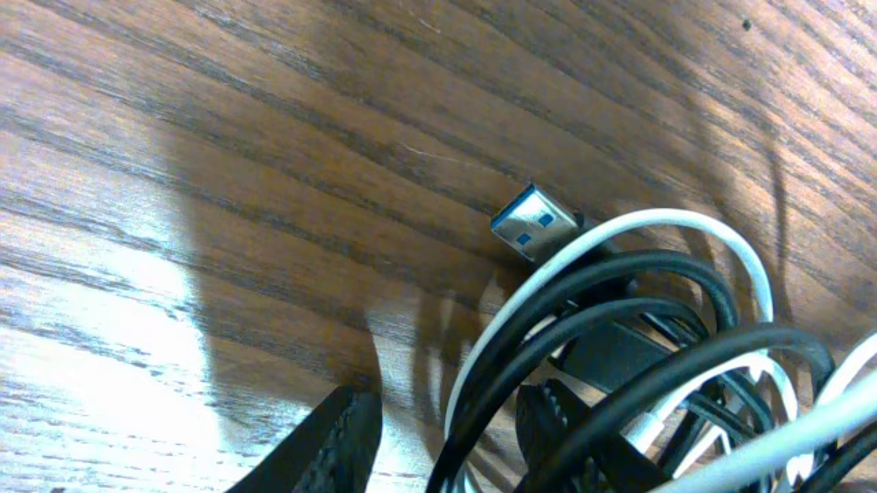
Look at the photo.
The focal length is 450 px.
The gap between the jaw tips and the rectangular connector at (535,225) is about 4 cm.
